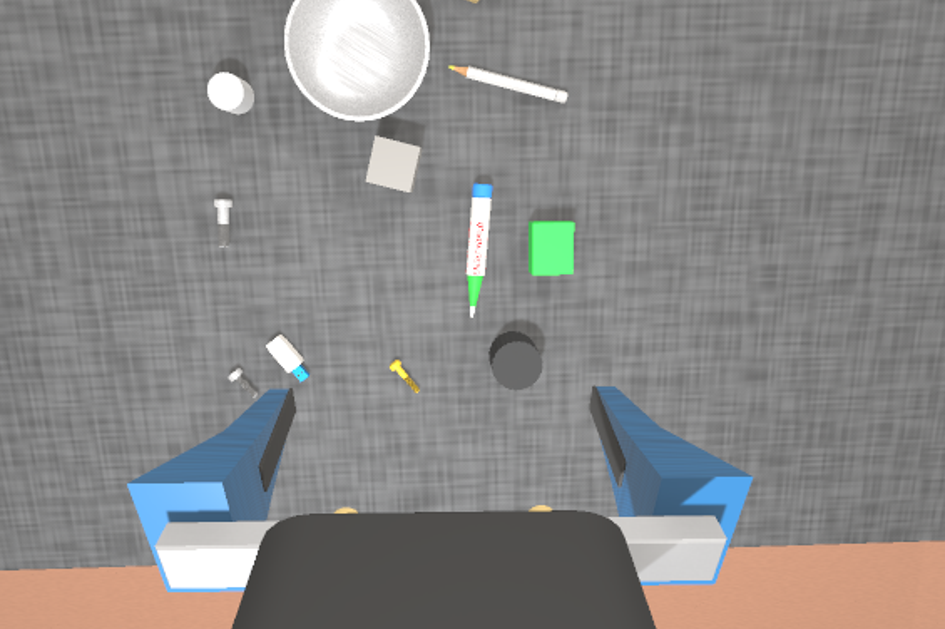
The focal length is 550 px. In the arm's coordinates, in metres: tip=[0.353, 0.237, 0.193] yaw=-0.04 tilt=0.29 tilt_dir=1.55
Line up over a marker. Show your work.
Marker: at (477, 240)
Going straight down, the gripper lands at: (445, 258)
Offset right in the image ≈ 0.024 m
Offset up in the image ≈ 0.016 m
Image right, in the arm's axes = (cos(yaw), sin(yaw)) = (cos(-0.04), sin(-0.04)) = (0.999, -0.040)
Image up, in the arm's axes = (-sin(yaw), cos(yaw)) = (0.040, 0.999)
Move = offset right × image right + offset up × image up = 0.024 × (0.999, -0.040) + 0.016 × (0.040, 0.999) = (0.025, 0.015) m
New position = tip + move = (0.353, 0.237) + (0.025, 0.015) = (0.378, 0.252) m
Distance to move = √(0.025² + 0.015²) = 0.029 m
Lined up to begin with (within 0.02 m)? 0.029 ≥ 0.02, so no
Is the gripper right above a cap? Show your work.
Cap: at (515, 360)
Going straight down, the gripper lands at: (445, 258)
Offset right in the image ≈ 0.054 m
Offset up in the image ≈ -0.073 m
Image right, in the arm's axes = (cos(yaw), sin(yaw)) = (cos(-0.04), sin(-0.04)) = (0.999, -0.040)
Image up, in the arm's axes = (-sin(yaw), cos(yaw)) = (0.040, 0.999)
Move = offset right × image right + offset up × image up = 0.054 × (0.999, -0.040) + (-0.073) × (0.040, 0.999) = (0.051, -0.075) m
New position = tip + move = (0.353, 0.237) + (0.051, -0.075) = (0.404, 0.162) m
Distance to move = √(0.051² + (-0.075)²) = 0.091 m
Lined up (within 0.02 m)? 0.091 ≥ 0.02, so no
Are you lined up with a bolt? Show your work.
Bolt: at (403, 375)
Going straight down, the gripper lands at: (445, 258)
Offset right in the image ≈ -0.032 m
Offset up in the image ≈ -0.093 m
Image right, in the arm's axes = (cos(yaw), sin(yaw)) = (cos(-0.04), sin(-0.04)) = (0.999, -0.040)
Image up, in the arm's axes = (-sin(yaw), cos(yaw)) = (0.040, 0.999)
Move = offset right × image right + offset up × image up = -0.032 × (0.999, -0.040) + (-0.093) × (0.040, 0.999) = (-0.036, -0.092) m
New position = tip + move = (0.353, 0.237) + (-0.036, -0.092) = (0.317, 0.145) m
Distance to move = √((-0.036)² + (-0.092)²) = 0.099 m
Lined up (within 0.02 m)? 0.099 ≥ 0.02, so no
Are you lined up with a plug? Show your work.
Plug: at (288, 357)
Going straight down, the gripper lands at: (445, 258)
Offset right in the image ≈ -0.122 m
Offset up in the image ≈ -0.077 m
Image right, in the arm's axes = (cos(yaw), sin(yaw)) = (cos(-0.04), sin(-0.04)) = (0.999, -0.040)
Image up, in the arm's axes = (-sin(yaw), cos(yaw)) = (0.040, 0.999)
Move = offset right × image right + offset up × image up = -0.122 × (0.999, -0.040) + (-0.077) × (0.040, 0.999) = (-0.125, -0.072) m
New position = tip + move = (0.353, 0.237) + (-0.125, -0.072) = (0.228, 0.165) m
Distance to move = √((-0.125)² + (-0.072)²) = 0.144 m
Lined up (within 0.02 m)? 0.144 ≥ 0.02, so no
